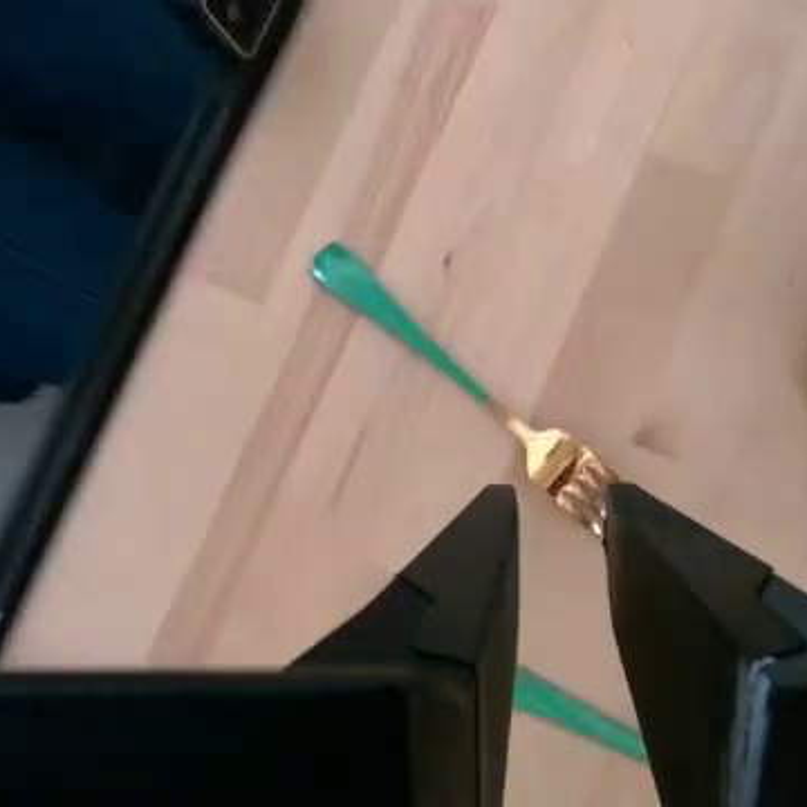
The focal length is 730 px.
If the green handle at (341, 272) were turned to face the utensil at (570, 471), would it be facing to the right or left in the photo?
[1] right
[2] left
1
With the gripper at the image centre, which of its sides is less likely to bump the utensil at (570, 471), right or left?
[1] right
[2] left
2
